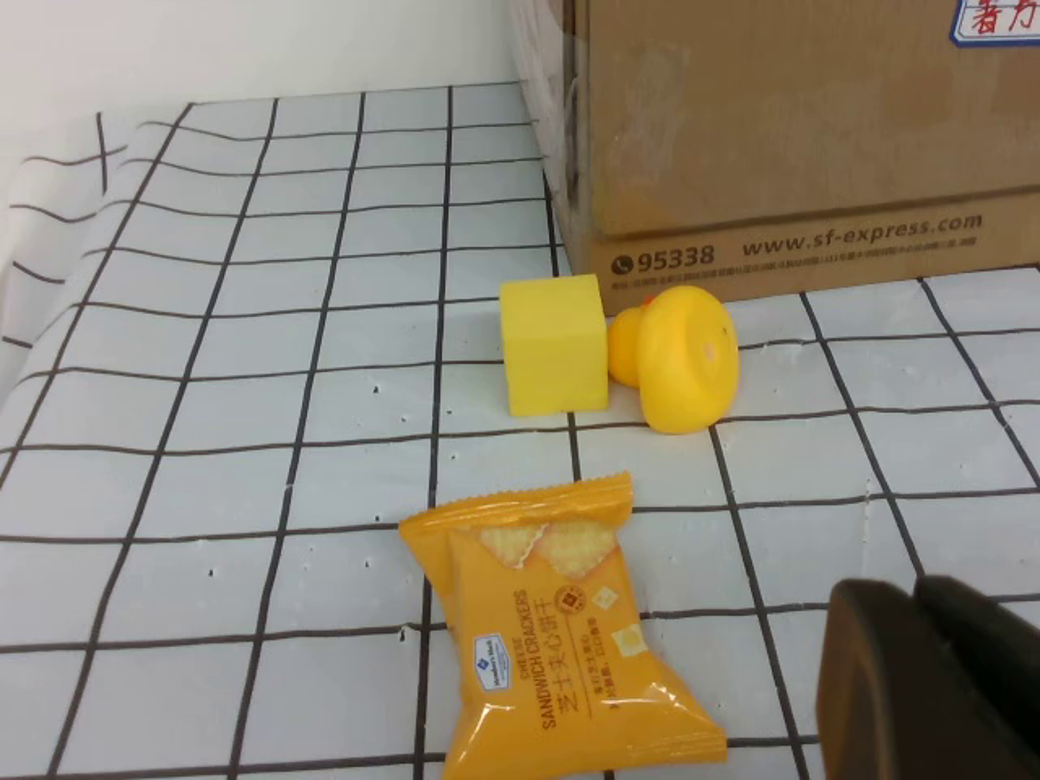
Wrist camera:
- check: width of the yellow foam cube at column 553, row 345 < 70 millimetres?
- Yes.
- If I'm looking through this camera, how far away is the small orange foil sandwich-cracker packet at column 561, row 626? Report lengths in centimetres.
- Somewhere near 25.0 centimetres.
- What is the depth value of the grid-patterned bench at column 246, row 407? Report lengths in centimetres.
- Around 36.1 centimetres.
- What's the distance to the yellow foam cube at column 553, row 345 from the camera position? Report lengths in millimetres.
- That's 329 millimetres.
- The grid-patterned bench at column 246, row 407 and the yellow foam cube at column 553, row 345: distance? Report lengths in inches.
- That's roughly 4.6 inches.
